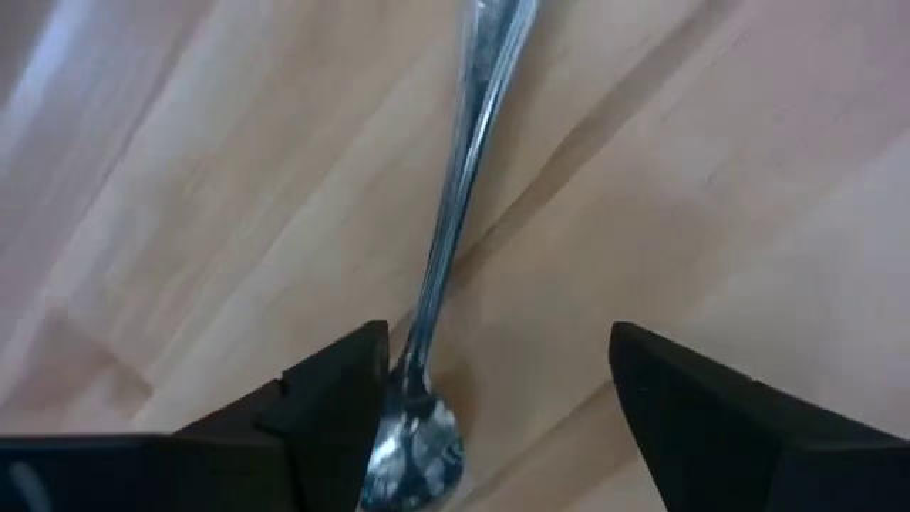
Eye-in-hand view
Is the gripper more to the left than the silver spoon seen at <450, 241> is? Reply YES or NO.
NO
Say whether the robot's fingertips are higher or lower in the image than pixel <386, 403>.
higher
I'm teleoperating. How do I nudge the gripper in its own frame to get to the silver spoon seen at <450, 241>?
left: 12 mm, up: 21 mm and forward: 14 mm
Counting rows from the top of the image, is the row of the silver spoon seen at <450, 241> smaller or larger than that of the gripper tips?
smaller
